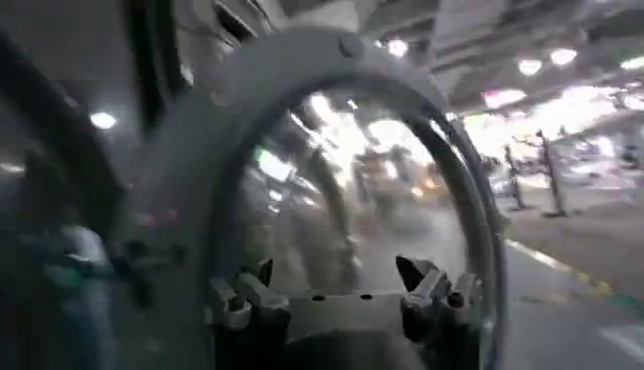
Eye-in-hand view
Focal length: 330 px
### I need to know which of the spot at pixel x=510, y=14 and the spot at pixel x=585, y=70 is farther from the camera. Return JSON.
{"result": "spot at pixel x=510, y=14"}

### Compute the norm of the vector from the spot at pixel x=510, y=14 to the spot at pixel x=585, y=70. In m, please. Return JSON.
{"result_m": 1.44}

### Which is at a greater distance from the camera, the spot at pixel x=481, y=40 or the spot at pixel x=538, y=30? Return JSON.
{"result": "spot at pixel x=481, y=40"}

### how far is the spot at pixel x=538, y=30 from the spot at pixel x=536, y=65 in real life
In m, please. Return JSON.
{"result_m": 0.48}

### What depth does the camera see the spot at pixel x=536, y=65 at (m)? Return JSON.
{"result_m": 4.81}

